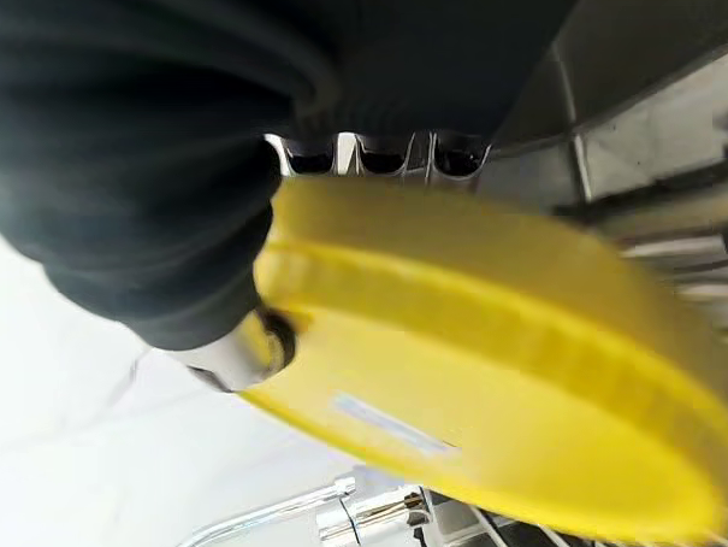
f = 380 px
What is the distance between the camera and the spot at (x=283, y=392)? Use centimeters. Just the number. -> 17.5
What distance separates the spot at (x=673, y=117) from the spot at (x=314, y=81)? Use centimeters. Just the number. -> 20.6
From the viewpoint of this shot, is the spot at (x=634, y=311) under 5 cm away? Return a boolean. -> false
